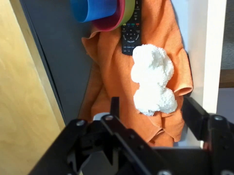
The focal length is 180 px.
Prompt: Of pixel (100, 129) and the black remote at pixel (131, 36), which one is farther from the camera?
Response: the black remote at pixel (131, 36)

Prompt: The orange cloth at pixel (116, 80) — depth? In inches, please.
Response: Roughly 18.1 inches from the viewpoint.

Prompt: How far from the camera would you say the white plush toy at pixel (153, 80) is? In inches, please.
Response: Its depth is about 15.5 inches.

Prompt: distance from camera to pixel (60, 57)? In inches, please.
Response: Roughly 16.4 inches.

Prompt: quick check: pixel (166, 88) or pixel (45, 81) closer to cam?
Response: Pixel (45, 81) is in front.

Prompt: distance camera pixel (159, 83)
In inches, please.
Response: Close to 15.4 inches.

